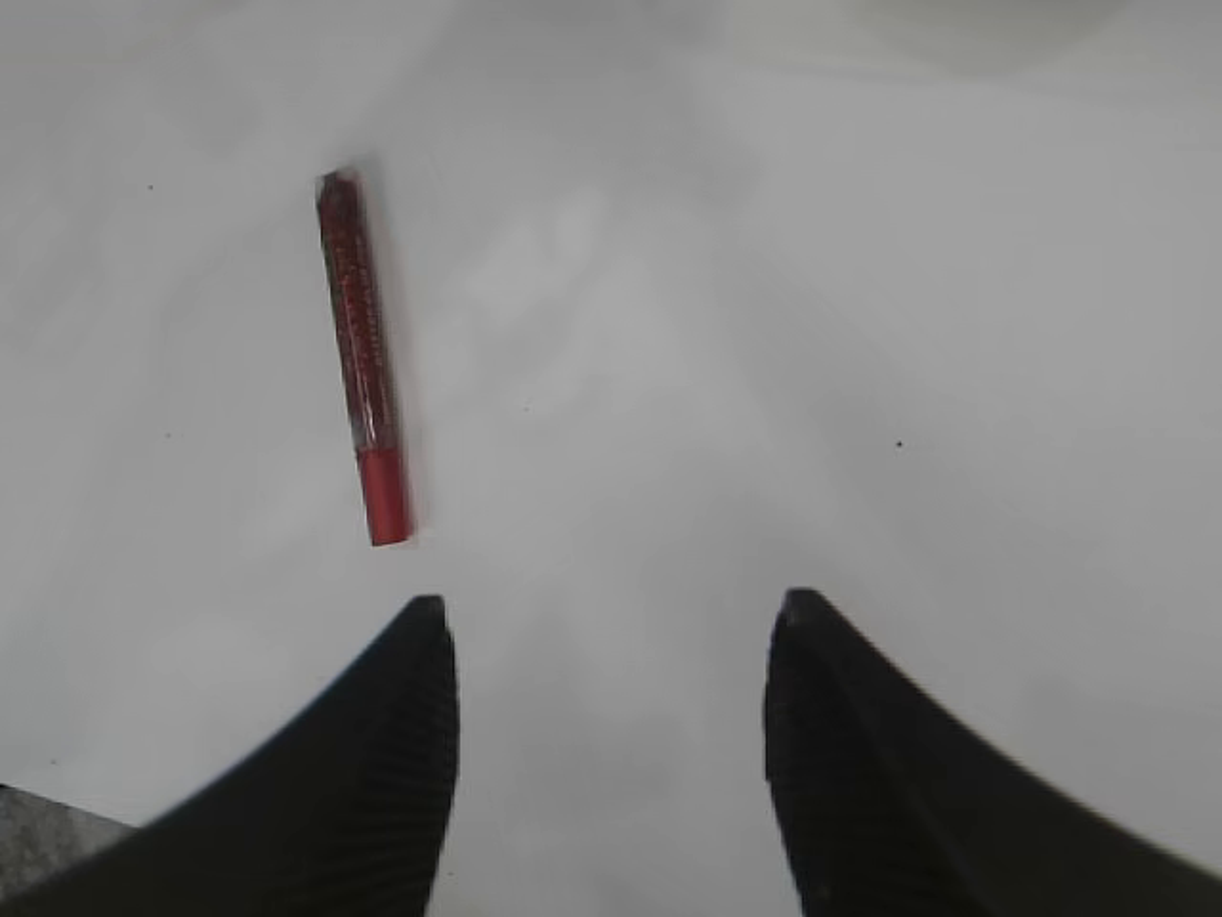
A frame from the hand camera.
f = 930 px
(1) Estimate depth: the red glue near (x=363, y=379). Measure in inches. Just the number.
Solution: 12.5
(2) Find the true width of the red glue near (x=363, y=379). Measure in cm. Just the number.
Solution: 1.6
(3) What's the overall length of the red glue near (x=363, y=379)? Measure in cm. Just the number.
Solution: 13.0
